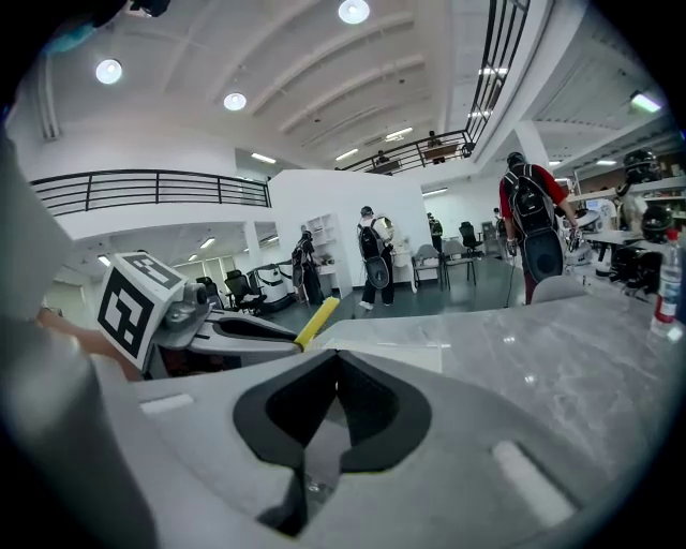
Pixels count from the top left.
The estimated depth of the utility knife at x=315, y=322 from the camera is 17 centimeters.
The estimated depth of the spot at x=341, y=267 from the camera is 367 centimeters.
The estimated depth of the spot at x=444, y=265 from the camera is 257 centimeters.
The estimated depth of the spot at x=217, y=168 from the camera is 326 centimeters.
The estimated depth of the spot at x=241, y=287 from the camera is 307 centimeters.
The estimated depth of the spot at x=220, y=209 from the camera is 324 centimeters.
